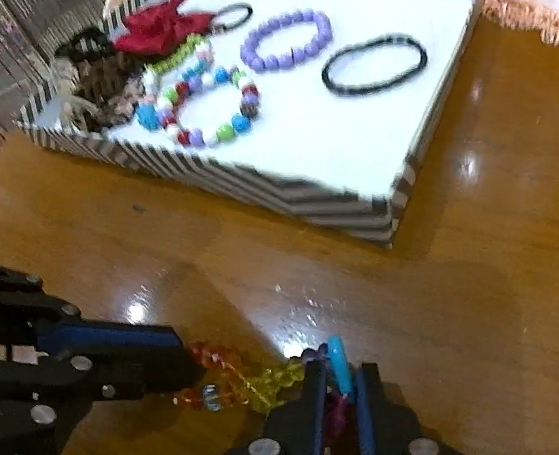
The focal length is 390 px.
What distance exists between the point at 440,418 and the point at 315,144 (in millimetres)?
139

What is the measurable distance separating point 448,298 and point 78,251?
0.20 meters

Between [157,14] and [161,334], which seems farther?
[157,14]

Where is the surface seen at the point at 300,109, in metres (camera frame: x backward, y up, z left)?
(-0.209, 0.067, -0.010)

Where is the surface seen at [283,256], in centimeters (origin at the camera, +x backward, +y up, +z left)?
(-16.6, -1.2, -0.2)

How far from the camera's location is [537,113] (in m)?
0.17

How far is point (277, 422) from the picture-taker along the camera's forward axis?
87 millimetres

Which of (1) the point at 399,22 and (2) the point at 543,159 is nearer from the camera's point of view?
(2) the point at 543,159

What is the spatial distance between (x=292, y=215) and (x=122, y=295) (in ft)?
0.31

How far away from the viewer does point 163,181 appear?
0.21 metres

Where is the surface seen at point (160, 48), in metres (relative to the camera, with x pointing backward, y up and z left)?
(-0.263, 0.137, 0.094)

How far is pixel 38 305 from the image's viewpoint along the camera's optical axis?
0.408 feet

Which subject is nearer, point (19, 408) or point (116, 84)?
point (19, 408)

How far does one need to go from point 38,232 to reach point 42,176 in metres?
0.06

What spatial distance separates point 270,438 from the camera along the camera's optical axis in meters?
0.08

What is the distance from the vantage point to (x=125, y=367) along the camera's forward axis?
0.12m

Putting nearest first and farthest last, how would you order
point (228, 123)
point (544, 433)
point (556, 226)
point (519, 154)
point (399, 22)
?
point (544, 433)
point (556, 226)
point (519, 154)
point (228, 123)
point (399, 22)

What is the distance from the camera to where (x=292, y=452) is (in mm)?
75

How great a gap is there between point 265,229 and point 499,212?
0.11 m

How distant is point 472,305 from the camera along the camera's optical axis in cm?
13.1

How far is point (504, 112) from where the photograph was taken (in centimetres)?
17.6

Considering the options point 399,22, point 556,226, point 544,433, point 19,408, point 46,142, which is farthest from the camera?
point 46,142

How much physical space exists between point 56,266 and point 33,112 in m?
0.17
